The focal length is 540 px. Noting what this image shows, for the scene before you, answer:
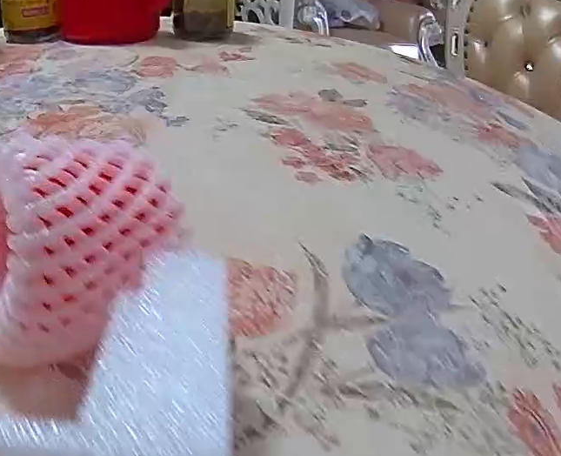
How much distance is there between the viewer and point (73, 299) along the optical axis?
151 millimetres

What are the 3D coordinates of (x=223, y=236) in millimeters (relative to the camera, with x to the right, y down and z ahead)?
(-30, 4, 283)

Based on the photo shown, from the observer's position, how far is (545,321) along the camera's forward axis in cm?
26.9

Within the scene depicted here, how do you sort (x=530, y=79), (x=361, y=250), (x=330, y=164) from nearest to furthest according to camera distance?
(x=361, y=250), (x=330, y=164), (x=530, y=79)

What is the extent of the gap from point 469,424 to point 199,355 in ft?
0.41

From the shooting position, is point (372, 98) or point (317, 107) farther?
point (372, 98)

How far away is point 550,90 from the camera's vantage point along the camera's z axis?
1.06 m

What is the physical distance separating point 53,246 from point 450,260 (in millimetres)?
225

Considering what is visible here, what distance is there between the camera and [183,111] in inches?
17.51

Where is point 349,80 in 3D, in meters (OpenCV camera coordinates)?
(0.087, -0.174, 0.618)

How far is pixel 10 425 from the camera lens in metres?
0.10

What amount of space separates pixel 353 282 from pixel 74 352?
147 mm

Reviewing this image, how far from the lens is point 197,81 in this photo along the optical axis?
53.0 centimetres

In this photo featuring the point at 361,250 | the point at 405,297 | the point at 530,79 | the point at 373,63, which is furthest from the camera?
the point at 530,79

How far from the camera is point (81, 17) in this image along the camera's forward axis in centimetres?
64.7

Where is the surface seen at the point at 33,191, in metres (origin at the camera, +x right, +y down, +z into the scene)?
(-0.073, -0.013, 0.149)

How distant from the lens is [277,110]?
1.579 feet

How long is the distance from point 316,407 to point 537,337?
0.14 m

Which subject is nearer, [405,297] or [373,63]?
[405,297]

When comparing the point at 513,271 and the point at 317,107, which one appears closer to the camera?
the point at 513,271

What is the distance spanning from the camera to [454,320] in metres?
0.25

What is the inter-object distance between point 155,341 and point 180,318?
1.1 cm

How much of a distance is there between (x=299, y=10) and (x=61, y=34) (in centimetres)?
187.5
